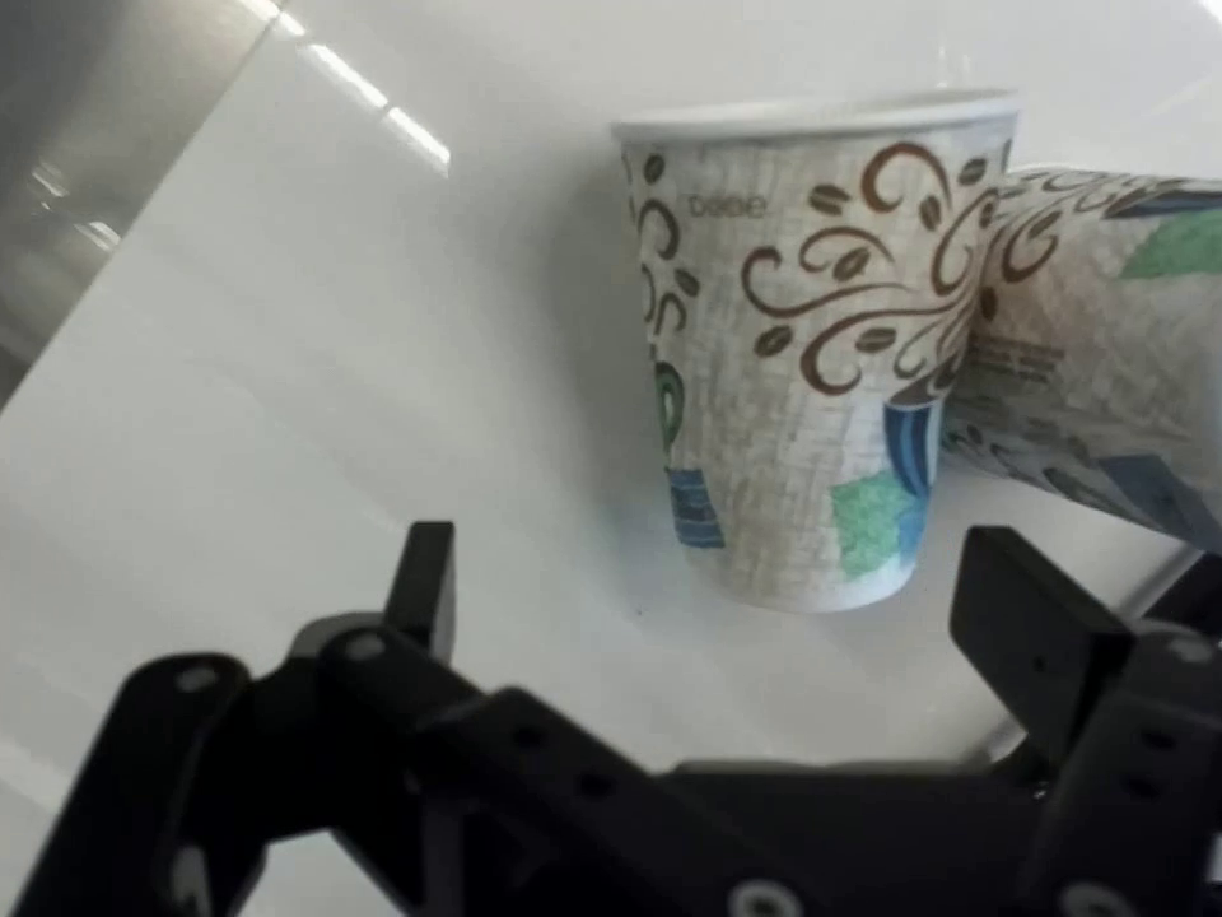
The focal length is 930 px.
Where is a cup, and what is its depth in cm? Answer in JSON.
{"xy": [1144, 392], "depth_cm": 17.3}
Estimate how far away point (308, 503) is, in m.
0.276
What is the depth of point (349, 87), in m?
0.245
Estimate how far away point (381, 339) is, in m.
0.263
